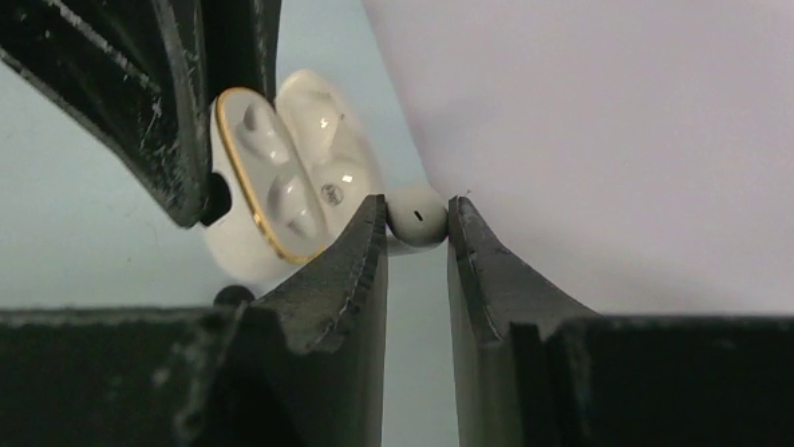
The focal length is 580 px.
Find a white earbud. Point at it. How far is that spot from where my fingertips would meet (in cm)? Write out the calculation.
Where the fingertips would meet: at (419, 207), depth ≈ 14.9 cm
White earbud: at (418, 213), depth ≈ 14.1 cm
Forward = object depth − fingertip depth = 14.1 − 14.9 = -0.8 cm
Right of the fingertips ≈ 0.0 cm
Down from the fingertips ≈ 0.0 cm
Distance = √(forward² + right² + down²) = √((-0.8)² + 0.0² + 0.0²) = 0.8 cm
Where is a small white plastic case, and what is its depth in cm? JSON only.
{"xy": [323, 125], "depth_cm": 16.7}
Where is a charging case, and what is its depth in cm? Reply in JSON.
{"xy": [296, 165], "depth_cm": 15.7}
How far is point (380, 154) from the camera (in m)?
0.752
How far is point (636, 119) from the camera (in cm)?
63.6
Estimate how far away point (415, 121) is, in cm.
82.3
